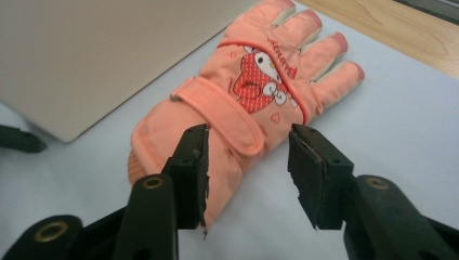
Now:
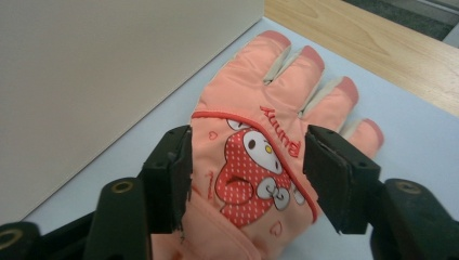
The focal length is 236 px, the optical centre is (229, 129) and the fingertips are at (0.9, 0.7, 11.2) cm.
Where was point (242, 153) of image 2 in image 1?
[253, 65]
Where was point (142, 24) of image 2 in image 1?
out of view
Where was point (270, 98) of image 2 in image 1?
[275, 35]
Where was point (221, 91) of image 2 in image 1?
[239, 28]
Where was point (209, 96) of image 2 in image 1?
[231, 32]
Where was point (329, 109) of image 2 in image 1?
[321, 49]
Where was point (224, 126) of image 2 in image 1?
[241, 49]
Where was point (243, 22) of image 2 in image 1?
out of view
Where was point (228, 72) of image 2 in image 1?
[245, 17]
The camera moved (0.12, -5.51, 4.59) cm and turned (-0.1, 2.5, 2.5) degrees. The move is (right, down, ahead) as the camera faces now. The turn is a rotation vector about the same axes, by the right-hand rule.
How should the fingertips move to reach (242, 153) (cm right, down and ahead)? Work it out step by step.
Same point in image 1: (253, 65)
Lens distortion: small
Without the rotation = (253, 65) rotated by (0.1, -2.5, -2.5) degrees = (240, 64)
Parallax in y = 64 - 153 = -89 px
Pixels from centre = 64 - 129 = -65 px
Depth = (focal length · move down - pixels from centre · move ahead) / parallax = (236 · (-5.51) - (-65) · 4.59) / (-89) = (-1300.36 - (-298.35)) / (-89) = -1002.01 / (-89) = 11.3 cm
Right of the camera = (x - centre x) · depth / focal length = (242 - 229) · 11.3 / 236 = 0.6 cm
Down from the camera = (y - centre y) · depth / focal length = (153 - 129) · 11.3 / 236 = 1.1 cm
From the fingertips = (right, down, depth) - fingertips = (0.6, 1.1, 11.3) - (0.9, 0.7, 11.2) = (-0.3, 0.4, 0.1) cm
Between the fingers? yes
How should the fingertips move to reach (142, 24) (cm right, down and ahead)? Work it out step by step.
Same point in image 1: out of view, so can't triangulate
Depth by eye ≈ 14.4 cm
Right of the camera = (x - centre x) · depth / focal length = (142 - 229) · 14.4 / 236 = -5.3 cm
Down from the camera = (y - centre y) · depth / focal length = (24 - 129) · 14.4 / 236 = -6.4 cm
From the fingertips = (right, down, depth) - fingertips = (-5.3, -6.4, 14.4) - (0.9, 0.7, 11.2) = (-6.2, -7.1, 3.2) cm
Between the fingers? no
